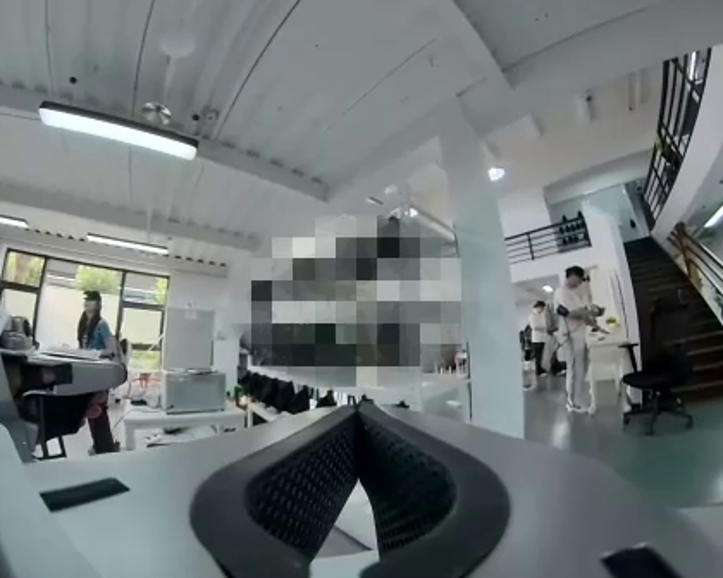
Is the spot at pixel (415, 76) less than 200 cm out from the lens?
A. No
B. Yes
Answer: B
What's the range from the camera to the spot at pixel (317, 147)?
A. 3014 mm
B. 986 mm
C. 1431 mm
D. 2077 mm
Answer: D
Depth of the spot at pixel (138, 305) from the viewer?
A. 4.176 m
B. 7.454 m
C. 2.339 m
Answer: A
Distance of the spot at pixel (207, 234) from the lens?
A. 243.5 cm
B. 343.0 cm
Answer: B
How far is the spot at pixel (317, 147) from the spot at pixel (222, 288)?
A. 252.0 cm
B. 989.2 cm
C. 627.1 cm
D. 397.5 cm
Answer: D
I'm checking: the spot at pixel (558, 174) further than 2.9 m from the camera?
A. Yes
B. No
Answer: A
